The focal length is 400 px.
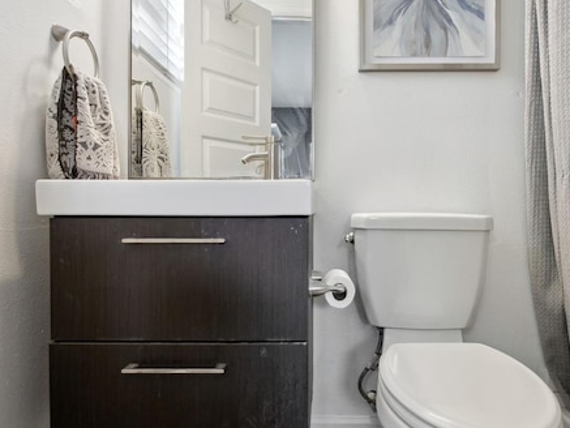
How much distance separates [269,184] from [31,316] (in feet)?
2.24

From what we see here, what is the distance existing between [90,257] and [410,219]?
2.63 feet

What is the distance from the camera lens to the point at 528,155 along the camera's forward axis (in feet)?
3.86

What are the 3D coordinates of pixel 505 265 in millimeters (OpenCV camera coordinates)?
(739, 173, 1247)

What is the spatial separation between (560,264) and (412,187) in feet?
1.62

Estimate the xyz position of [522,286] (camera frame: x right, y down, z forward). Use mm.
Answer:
(795, 242, 1239)

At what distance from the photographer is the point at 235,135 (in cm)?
132

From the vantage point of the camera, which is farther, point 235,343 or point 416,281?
point 416,281

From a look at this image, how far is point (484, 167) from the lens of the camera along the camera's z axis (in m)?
1.26

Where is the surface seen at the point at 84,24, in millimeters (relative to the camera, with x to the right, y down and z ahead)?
(-583, -559, 1253)

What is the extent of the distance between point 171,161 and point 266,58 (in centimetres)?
46

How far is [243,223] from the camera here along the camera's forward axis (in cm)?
87

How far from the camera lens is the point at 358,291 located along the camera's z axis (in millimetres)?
1269

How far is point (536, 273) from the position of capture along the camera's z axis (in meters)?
1.17

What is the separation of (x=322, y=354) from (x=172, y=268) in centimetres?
67

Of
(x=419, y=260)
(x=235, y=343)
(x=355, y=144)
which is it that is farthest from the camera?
(x=355, y=144)

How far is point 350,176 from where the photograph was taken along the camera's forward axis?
1.31 metres

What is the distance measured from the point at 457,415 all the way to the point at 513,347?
0.73 meters

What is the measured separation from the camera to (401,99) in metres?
1.29

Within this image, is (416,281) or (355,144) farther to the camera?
(355,144)

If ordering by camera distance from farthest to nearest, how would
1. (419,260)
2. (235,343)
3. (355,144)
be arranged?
(355,144) → (419,260) → (235,343)

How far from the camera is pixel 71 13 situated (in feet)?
3.90
